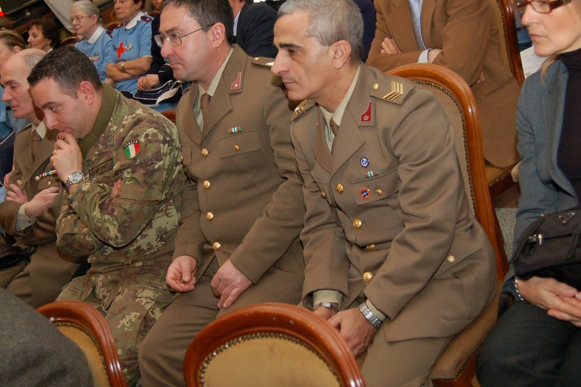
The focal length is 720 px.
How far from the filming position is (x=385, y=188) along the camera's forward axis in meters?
2.05

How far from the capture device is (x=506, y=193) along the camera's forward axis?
353 cm

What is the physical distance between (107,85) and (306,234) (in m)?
1.05

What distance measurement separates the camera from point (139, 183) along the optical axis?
2.50 metres

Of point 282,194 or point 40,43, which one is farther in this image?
point 40,43

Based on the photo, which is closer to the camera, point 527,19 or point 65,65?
point 527,19

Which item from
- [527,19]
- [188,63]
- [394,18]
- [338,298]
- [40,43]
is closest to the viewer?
[527,19]

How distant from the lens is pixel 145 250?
8.63 feet

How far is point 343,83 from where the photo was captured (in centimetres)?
212

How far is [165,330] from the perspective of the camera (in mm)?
2333

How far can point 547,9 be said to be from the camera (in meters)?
1.79

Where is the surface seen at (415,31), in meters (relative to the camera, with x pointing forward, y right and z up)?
(3.15, 0.55, 0.72)

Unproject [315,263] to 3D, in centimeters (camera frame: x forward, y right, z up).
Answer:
(218, 7, -21)

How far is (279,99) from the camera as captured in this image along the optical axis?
2521mm

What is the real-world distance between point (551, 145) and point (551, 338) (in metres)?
0.50

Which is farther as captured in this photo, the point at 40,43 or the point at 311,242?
the point at 40,43

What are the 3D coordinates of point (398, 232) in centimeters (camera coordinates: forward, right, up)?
(208, 31, -11)

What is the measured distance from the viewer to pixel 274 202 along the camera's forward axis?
2.45 meters

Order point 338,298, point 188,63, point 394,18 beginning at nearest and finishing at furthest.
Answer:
1. point 338,298
2. point 188,63
3. point 394,18

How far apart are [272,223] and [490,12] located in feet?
4.35

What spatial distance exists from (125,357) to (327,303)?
69 centimetres

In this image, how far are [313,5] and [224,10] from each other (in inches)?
26.2

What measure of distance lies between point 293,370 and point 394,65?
1.86 meters
